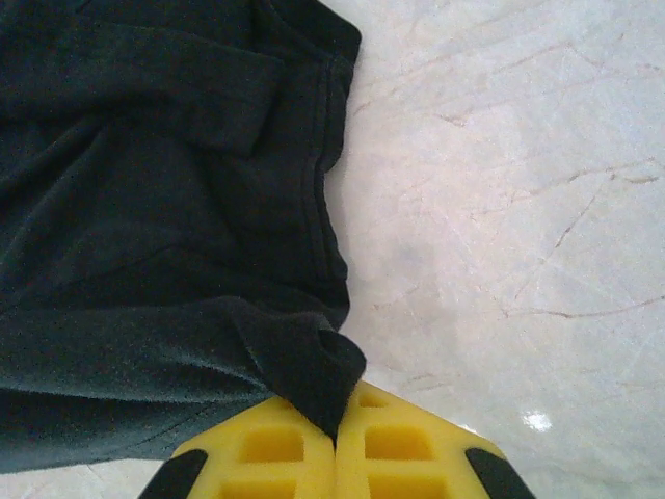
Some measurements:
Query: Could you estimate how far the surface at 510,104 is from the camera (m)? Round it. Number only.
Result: 0.21
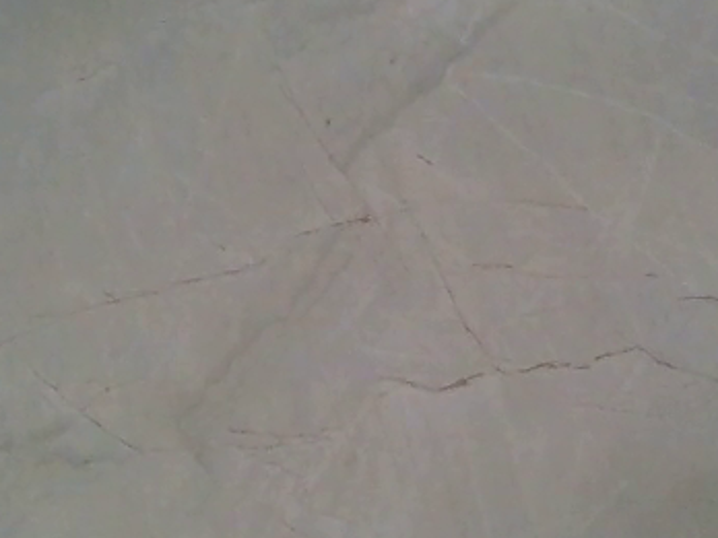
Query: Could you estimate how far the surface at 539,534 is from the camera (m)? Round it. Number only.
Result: 0.19
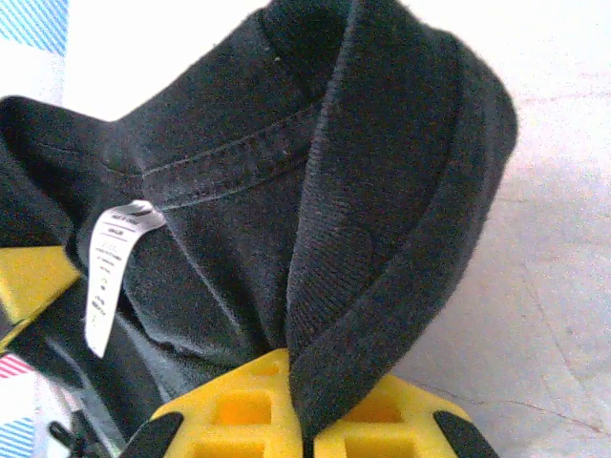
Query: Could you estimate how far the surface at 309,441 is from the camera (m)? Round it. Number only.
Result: 0.06
